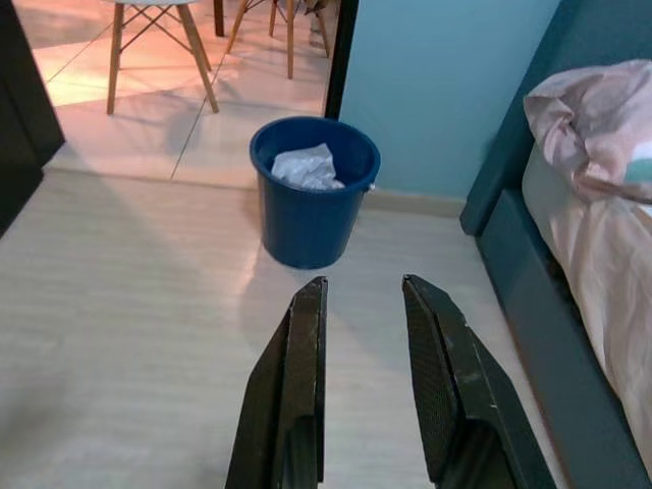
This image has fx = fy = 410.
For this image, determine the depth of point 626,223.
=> The depth is 0.645 meters.
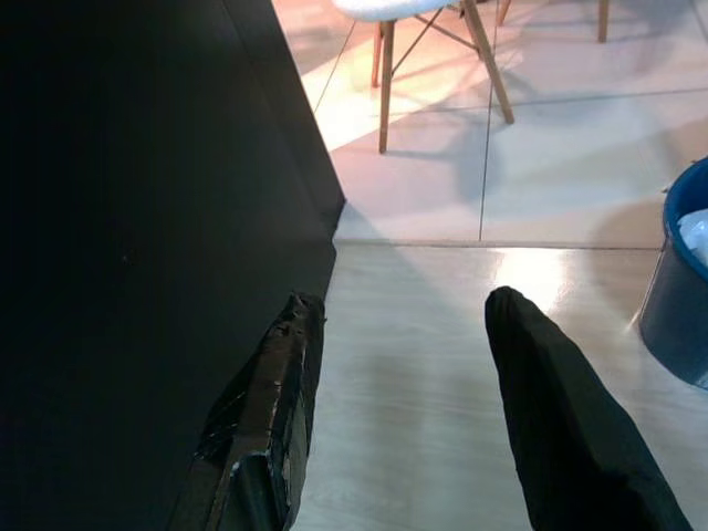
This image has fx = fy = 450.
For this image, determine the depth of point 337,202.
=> The depth is 1.089 meters.
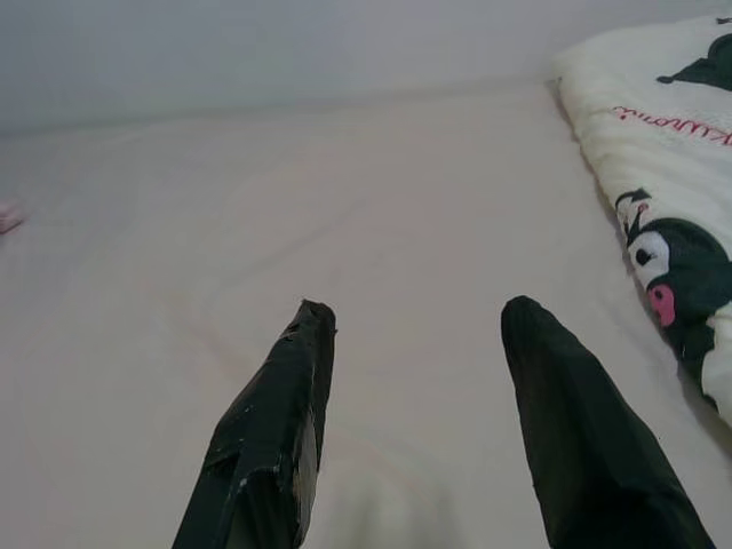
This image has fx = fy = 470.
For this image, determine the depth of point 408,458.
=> The depth is 0.387 meters.
